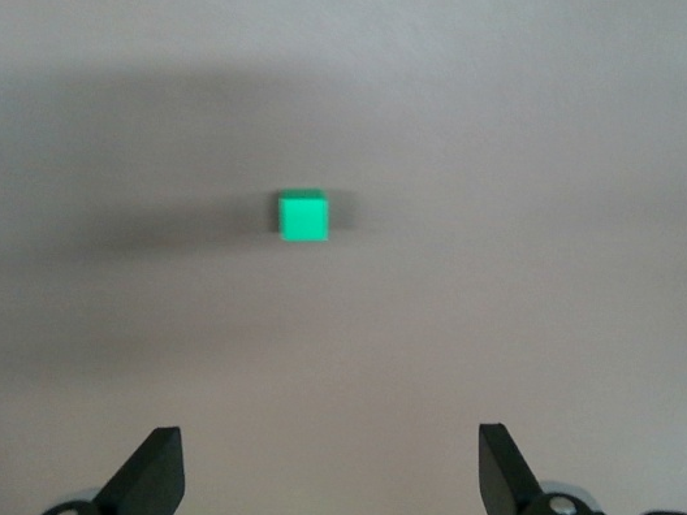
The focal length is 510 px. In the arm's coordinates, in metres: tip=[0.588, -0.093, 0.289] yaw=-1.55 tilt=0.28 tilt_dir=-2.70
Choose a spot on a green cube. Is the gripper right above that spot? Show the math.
Green cube: at (305, 211)
Going straight down, the gripper lands at: (309, 204)
Error right in the image ~ -0.004 m
Error up in the image ~ -0.005 m
Image right, in the arm's axes = (cos(yaw), sin(yaw)) = (cos(-1.55), sin(-1.55)) = (0.021, -1.000)
Image up, in the arm's axes = (-sin(yaw), cos(yaw)) = (1.000, 0.021)
Move = error right * image right + error up * image up = -0.004 * (0.021, -1.000) + (-0.005) * (1.000, 0.021) = (-0.005, 0.004) m
New position = tip + move = (0.588, -0.093) + (-0.005, 0.004) = (0.583, -0.089) m
Length of the move = sqrt((-0.005)**2 + 0.004**2) = 0.006 m
Lined up (within 0.02 m)? 0.006 < 0.02, so yes
